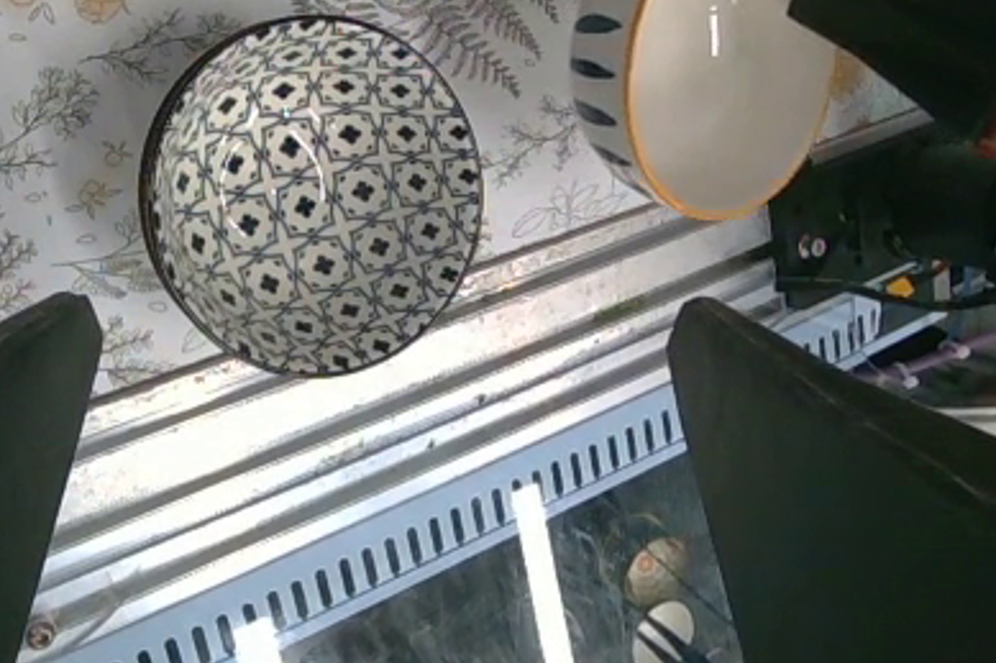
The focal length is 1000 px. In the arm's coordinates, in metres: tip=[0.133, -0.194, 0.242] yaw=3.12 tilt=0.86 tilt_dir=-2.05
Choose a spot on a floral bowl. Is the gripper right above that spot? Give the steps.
Floral bowl: at (311, 190)
Where the gripper would land: (141, 196)
Offset right in the picture ≈ 0.068 m
Offset up in the picture ≈ -0.006 m
Picture right, in the arm's axes = (cos(yaw), sin(yaw)) = (cos(3.12), sin(3.12)) = (-1.000, 0.022)
Picture up, in the arm's axes = (-sin(yaw), cos(yaw)) = (-0.022, -1.000)
Move = offset right × picture right + offset up × picture up = 0.068 × (-1.000, 0.022) + (-0.006) × (-0.022, -1.000) = (-0.068, 0.007) m
Target = tip + move = (0.133, -0.194) + (-0.068, 0.007) = (0.065, -0.187) m
Length of the move = √((-0.068)² + 0.007²) = 0.068 m
Lined up (within 0.02 m)? 0.068 ≥ 0.02, so no
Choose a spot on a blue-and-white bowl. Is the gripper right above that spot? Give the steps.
Blue-and-white bowl: at (702, 90)
Where the gripper would land: (141, 196)
Offset right in the picture ≈ 0.198 m
Offset up in the picture ≈ 0.030 m
Picture right, in the arm's axes = (cos(yaw), sin(yaw)) = (cos(3.12), sin(3.12)) = (-1.000, 0.022)
Picture up, in the arm's axes = (-sin(yaw), cos(yaw)) = (-0.022, -1.000)
Move = offset right × picture right + offset up × picture up = 0.198 × (-1.000, 0.022) + 0.030 × (-0.022, -1.000) = (-0.199, -0.026) m
Target = tip + move = (0.133, -0.194) + (-0.199, -0.026) = (-0.066, -0.220) m
Length of the move = √((-0.199)² + (-0.026)²) = 0.201 m
Lined up (within 0.02 m)? 0.201 ≥ 0.02, so no
